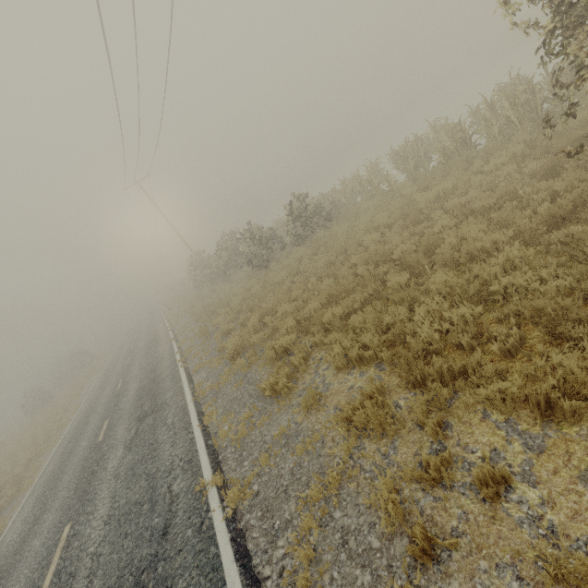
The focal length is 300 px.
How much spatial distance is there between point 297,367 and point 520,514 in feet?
15.6

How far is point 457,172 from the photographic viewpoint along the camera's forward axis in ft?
34.1

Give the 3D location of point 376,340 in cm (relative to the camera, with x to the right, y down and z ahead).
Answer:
(149, 83, 535)

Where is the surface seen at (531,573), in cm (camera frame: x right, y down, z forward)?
(188, 222, 235)

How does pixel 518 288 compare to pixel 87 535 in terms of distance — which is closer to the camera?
pixel 518 288

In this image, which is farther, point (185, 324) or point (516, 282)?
point (185, 324)

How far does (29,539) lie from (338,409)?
375 inches

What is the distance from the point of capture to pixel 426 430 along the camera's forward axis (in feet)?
12.6

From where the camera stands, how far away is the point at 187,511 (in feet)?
16.6

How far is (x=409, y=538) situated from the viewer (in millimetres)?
3024

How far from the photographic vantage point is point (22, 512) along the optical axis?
10.1 m

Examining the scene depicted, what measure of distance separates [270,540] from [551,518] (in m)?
3.18

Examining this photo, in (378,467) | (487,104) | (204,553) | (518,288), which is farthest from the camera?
(487,104)

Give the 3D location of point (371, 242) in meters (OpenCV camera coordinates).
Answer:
(2.58, -1.72, 9.83)

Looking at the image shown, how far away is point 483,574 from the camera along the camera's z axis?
8.22ft

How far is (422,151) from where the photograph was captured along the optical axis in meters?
13.9

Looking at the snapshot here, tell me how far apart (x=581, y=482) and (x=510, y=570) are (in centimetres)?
98

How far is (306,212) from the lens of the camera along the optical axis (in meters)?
16.4

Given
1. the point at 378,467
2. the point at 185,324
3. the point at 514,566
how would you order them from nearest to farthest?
the point at 514,566, the point at 378,467, the point at 185,324

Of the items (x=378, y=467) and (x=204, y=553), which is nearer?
(x=378, y=467)

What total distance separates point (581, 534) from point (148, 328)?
114ft
